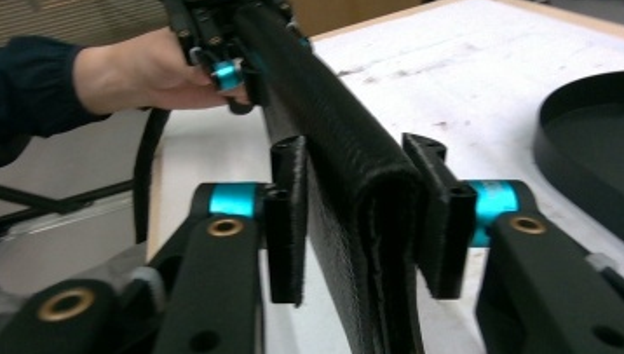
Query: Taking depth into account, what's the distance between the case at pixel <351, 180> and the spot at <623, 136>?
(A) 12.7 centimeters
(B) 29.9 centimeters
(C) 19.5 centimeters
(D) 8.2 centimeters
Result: (B) 29.9 centimeters
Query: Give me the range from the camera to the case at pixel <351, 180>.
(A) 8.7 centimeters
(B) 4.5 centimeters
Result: (A) 8.7 centimeters
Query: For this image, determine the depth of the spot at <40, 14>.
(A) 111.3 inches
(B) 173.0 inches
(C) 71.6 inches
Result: (C) 71.6 inches
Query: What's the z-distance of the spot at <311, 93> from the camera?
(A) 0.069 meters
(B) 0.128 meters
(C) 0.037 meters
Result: (B) 0.128 meters
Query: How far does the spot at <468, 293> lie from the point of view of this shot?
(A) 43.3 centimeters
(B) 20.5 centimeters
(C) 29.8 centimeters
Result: (B) 20.5 centimeters
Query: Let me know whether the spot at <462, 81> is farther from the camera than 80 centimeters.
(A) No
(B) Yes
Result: (A) No
